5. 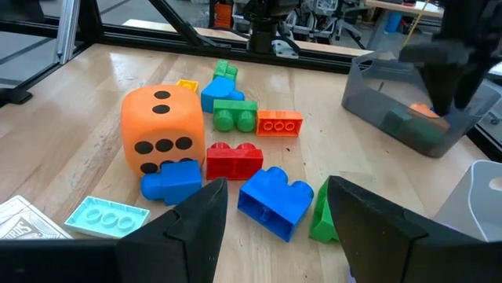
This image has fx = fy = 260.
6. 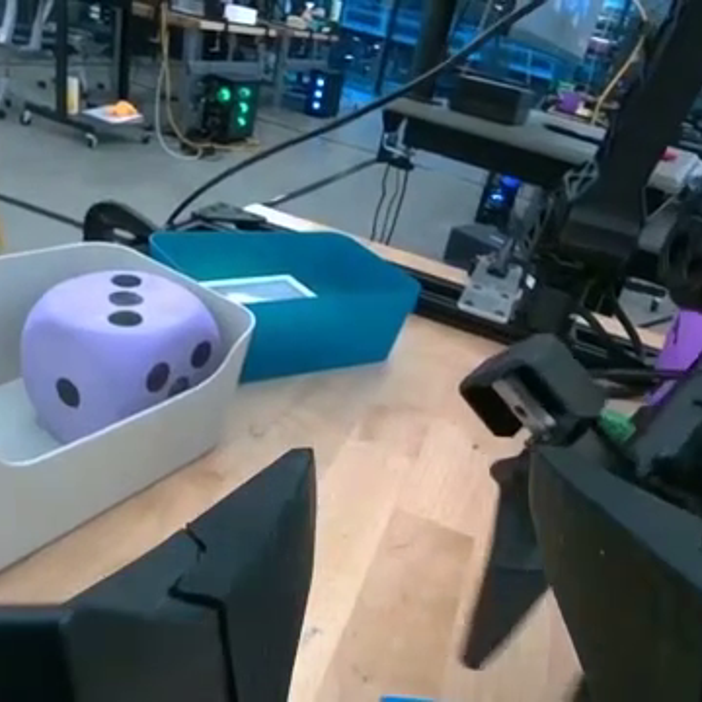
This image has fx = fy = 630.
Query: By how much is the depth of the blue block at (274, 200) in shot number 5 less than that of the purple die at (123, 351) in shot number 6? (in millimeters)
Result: 63 millimeters.
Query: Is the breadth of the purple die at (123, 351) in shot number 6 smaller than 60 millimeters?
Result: No.
